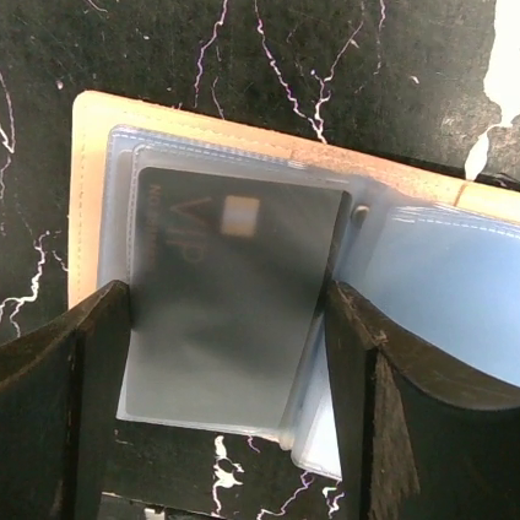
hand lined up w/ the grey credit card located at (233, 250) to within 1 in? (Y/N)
Y
